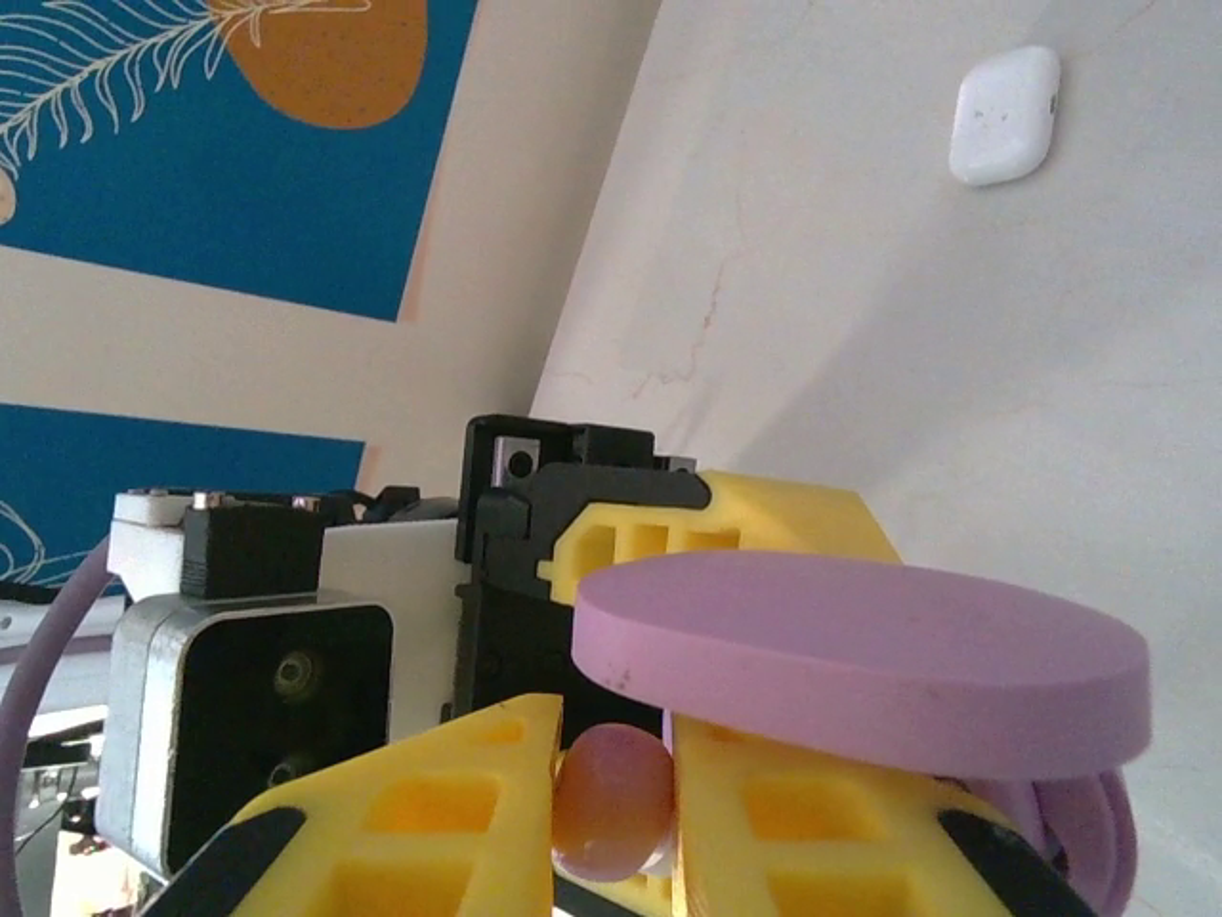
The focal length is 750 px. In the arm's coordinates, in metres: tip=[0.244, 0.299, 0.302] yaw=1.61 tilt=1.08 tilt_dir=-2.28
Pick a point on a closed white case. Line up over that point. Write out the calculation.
Closed white case: pixel (1003, 115)
Going straight down, the gripper lands at: (618, 727)
Gap right in the picture ≈ -0.064 m, after correcting for the viewing angle (in raw pixels, the point is right of the landing spot)
Gap up in the picture ≈ 0.235 m
Picture right, in the arm's axes = (cos(yaw), sin(yaw)) = (cos(1.61), sin(1.61)) = (-0.039, 0.999)
Picture up, in the arm's axes = (-sin(yaw), cos(yaw)) = (-0.999, -0.039)
Move = gap right × picture right + gap up × picture up = -0.064 × (-0.039, 0.999) + 0.235 × (-0.999, -0.039) = (-0.232, -0.073) m
New position = tip + move = (0.244, 0.299) + (-0.232, -0.073) = (0.012, 0.226) m
Length of the move = √((-0.232)² + (-0.073)²) = 0.243 m
Lined up to begin with (within 0.02 m)? 0.243 ≥ 0.02, so no
